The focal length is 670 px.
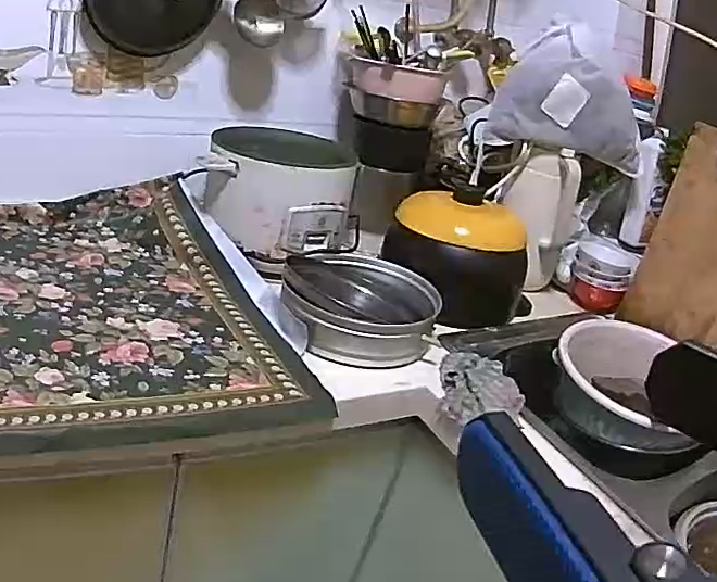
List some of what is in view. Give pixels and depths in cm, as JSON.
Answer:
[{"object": "rice cooker", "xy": [277, 193], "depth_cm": 97.9}, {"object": "floral cloth", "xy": [5, 324], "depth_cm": 75.3}]

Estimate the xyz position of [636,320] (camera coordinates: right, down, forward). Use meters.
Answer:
(0.504, 0.061, 1.130)

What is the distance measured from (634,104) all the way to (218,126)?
79.8 centimetres

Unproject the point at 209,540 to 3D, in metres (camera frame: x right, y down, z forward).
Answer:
(-0.180, 0.330, 0.822)

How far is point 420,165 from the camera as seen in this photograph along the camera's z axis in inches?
47.97

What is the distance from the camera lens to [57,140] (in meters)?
1.008

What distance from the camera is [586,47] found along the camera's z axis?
104.3 cm

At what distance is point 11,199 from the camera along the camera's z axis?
1008mm

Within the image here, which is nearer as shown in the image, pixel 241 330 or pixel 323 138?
pixel 241 330

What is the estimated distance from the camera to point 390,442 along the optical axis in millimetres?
896

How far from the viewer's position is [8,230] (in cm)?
99.3

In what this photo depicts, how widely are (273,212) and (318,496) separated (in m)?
0.420

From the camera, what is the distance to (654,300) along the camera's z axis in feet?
3.630

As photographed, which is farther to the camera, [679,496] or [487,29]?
[487,29]

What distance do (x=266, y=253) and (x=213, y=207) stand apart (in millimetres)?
116

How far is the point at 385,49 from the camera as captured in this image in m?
1.079

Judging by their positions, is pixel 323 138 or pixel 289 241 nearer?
pixel 289 241

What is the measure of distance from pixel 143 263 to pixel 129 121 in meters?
0.260
